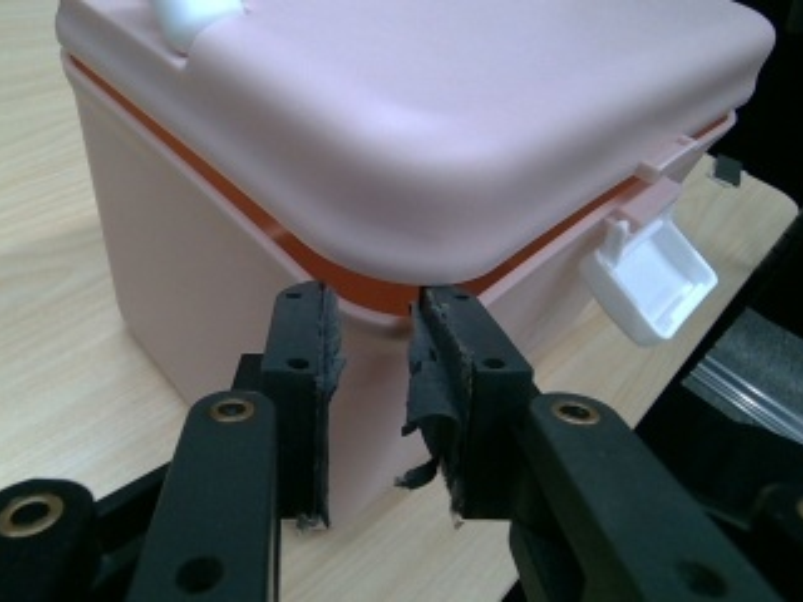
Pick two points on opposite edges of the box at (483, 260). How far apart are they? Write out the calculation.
Real size ~ 21.1 cm
Opposite edges: (111, 260), (703, 260)
Size in pixels = 703 - 111 = 592 px
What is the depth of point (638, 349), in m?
0.298
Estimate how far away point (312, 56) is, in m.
0.099
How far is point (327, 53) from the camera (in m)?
0.101
